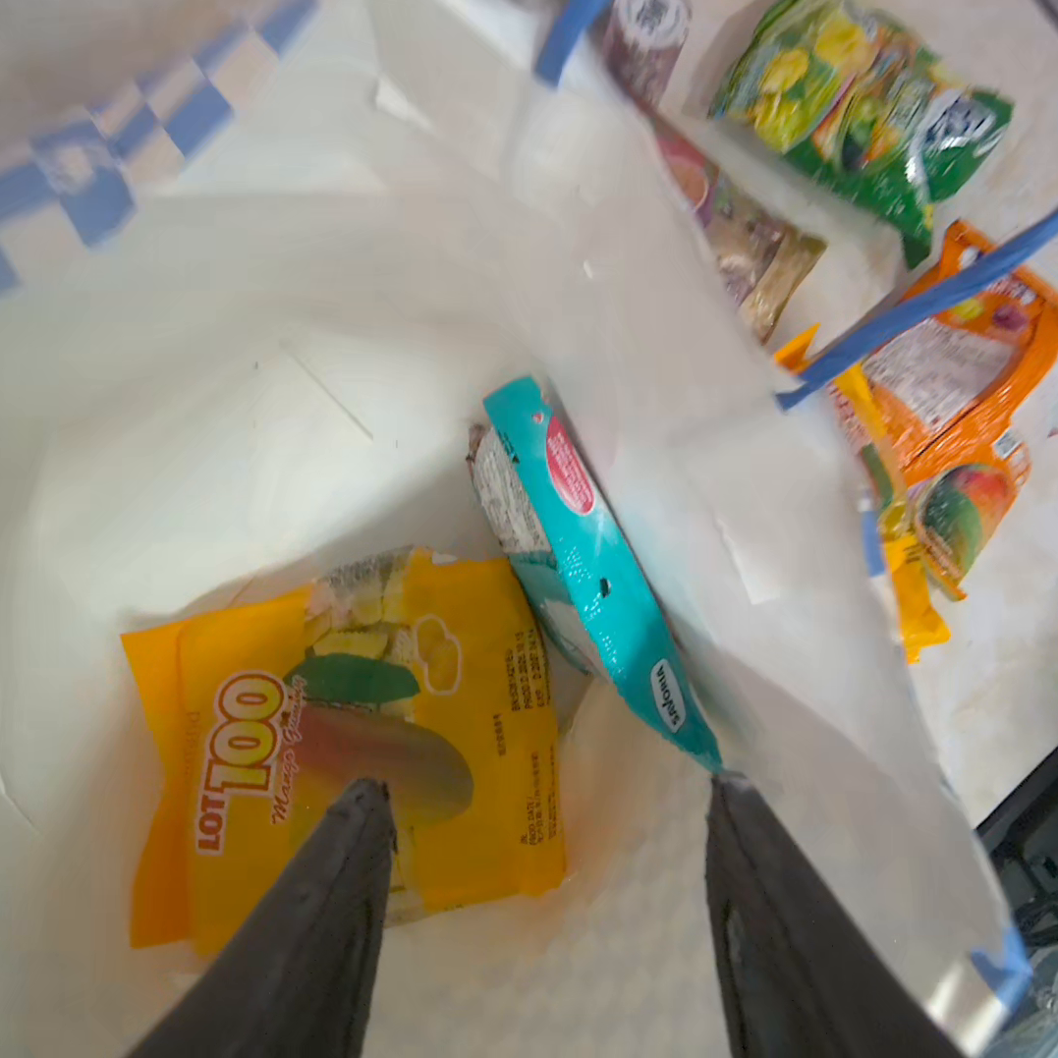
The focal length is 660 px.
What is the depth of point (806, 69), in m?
0.361
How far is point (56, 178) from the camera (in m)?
0.117
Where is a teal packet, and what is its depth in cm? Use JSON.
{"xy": [540, 498], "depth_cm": 20.2}
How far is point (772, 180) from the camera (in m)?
0.395
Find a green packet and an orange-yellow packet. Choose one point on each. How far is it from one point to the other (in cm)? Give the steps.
Green packet: at (841, 88), depth ≈ 35.8 cm
Orange-yellow packet: at (383, 678), depth ≈ 29.4 cm
Gap across the image ≈ 36.2 cm
Depth gap = 35.8 − 29.4 = 6.4 cm
Distance = √(gap across the image² + depth gap²) = √(36.2² + 6.4²) = 36.8 cm
